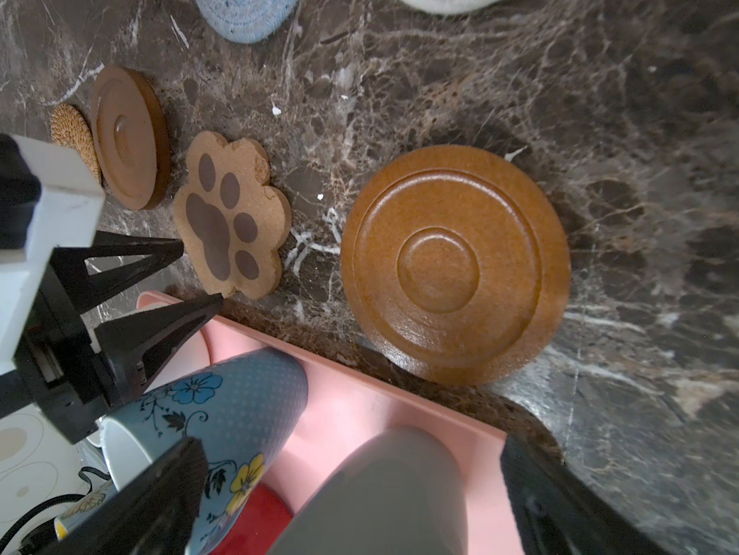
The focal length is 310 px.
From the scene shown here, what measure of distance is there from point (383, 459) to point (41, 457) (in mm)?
841

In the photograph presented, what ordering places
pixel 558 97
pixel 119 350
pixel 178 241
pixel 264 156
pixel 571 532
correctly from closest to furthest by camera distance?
pixel 571 532 → pixel 558 97 → pixel 119 350 → pixel 264 156 → pixel 178 241

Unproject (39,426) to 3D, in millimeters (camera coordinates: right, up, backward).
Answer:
(-656, -276, -585)

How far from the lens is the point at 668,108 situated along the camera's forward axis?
0.111m

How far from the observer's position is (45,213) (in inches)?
4.04

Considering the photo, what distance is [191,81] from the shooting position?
8.53 inches

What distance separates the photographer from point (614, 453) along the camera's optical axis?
0.144m

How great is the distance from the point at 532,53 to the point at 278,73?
0.133 metres

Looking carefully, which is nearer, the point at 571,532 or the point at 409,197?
the point at 571,532

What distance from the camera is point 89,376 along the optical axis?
6.10 inches

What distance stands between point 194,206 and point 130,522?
0.223 m

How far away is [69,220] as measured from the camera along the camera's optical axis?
11.0 cm

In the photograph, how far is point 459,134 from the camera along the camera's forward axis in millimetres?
143

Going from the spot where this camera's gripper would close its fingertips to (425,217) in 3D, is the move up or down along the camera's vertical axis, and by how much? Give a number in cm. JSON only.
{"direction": "up", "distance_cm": 7.7}

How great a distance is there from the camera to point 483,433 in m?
0.157

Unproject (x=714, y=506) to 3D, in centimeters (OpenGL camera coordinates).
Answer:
(13.7, -8.5, -13.2)

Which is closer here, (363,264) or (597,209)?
(597,209)

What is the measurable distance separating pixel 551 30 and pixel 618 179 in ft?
0.190

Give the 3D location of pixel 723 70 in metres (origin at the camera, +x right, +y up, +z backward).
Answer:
(0.111, 0.061, -0.103)

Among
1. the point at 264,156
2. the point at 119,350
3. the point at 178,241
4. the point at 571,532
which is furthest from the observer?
the point at 178,241

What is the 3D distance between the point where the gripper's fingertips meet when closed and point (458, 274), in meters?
0.090

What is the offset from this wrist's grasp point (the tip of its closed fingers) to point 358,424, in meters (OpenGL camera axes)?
(-0.002, -0.043, -0.117)

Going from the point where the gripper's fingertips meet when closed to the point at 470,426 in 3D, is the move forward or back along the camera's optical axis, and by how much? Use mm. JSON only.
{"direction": "forward", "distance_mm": 64}

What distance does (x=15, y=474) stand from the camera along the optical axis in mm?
569

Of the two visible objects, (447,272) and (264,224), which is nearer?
(447,272)

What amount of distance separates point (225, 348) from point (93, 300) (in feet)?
0.328

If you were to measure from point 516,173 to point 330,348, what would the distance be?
5.80 inches
